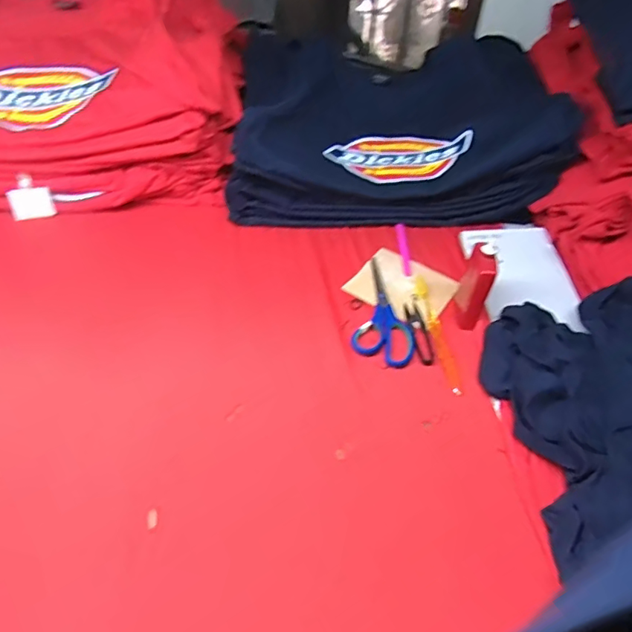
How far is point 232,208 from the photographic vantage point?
2.528 ft

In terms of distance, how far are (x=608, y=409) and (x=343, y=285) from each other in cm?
34.1

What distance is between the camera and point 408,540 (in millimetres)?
518

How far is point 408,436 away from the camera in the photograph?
22.03 inches

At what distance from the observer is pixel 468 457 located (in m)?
0.538

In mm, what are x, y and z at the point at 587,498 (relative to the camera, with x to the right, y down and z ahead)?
(248, 167, 472)

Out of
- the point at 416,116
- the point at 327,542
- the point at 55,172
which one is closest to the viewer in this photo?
the point at 327,542

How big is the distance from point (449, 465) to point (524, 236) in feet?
1.249

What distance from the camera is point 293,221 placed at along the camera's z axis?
0.783m

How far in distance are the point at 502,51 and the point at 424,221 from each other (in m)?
0.381

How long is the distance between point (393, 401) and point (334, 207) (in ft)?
1.059

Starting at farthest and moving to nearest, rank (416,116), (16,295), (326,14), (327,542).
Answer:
(326,14), (416,116), (16,295), (327,542)

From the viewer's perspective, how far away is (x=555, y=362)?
0.546 m

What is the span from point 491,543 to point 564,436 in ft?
0.412

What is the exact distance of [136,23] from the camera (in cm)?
81.3

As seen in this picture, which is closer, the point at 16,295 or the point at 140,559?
the point at 140,559

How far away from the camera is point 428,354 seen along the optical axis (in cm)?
62.3

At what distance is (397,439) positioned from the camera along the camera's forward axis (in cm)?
55.9

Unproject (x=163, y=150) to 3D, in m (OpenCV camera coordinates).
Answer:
(-0.214, -0.233, 0.728)

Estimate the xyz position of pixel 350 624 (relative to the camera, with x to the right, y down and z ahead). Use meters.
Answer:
(0.033, 0.298, 0.500)

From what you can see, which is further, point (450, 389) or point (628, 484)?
point (450, 389)

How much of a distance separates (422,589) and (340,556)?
0.277 feet

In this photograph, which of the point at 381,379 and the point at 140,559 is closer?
the point at 140,559
